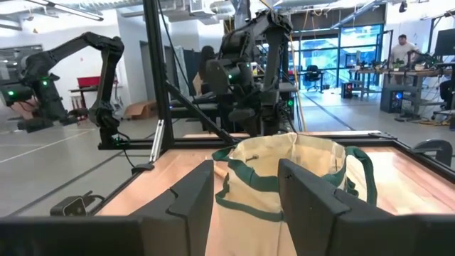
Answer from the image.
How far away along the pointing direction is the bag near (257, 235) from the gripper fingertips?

I'd say 11cm.

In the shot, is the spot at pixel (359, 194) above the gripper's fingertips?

No.

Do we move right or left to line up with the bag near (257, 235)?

That's right.

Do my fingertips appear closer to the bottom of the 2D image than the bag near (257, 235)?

No.

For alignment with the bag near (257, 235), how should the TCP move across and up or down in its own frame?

Move 3cm to the right and 15cm down.

